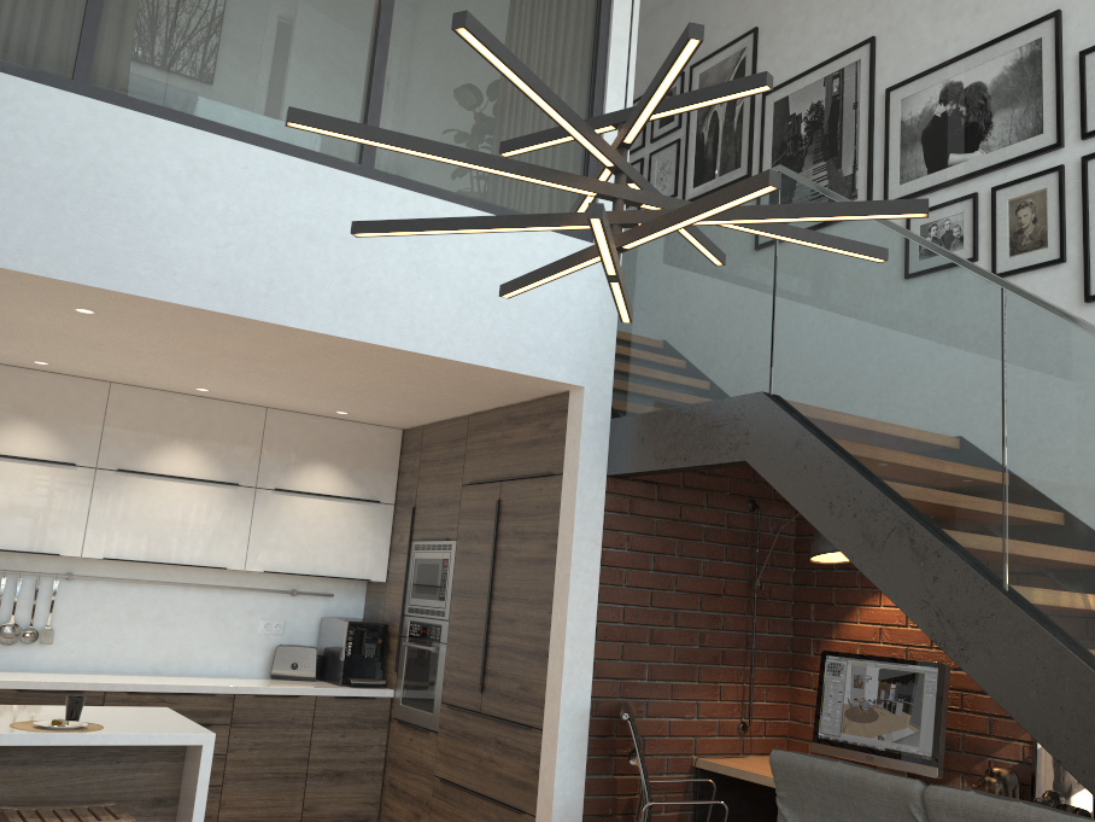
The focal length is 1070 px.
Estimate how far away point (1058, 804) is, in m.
3.865
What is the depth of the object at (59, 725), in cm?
374.5
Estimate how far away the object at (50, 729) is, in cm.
377.7
